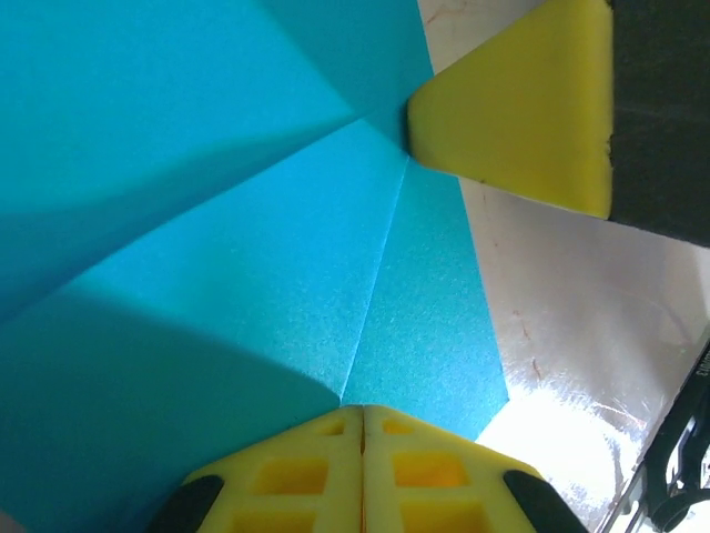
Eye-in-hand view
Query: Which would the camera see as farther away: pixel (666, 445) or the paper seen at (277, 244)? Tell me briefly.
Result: That's pixel (666, 445).
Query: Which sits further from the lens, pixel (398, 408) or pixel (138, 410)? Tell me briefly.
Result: My answer is pixel (398, 408).
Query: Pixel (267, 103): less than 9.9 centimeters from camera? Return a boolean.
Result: true
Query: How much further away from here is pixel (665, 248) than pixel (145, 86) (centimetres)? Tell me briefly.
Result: About 15.2 centimeters.
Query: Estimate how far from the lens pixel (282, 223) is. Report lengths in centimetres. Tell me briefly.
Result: 7.7 centimeters from the camera.
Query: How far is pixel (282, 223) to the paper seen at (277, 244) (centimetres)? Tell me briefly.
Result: ~0.4 centimeters
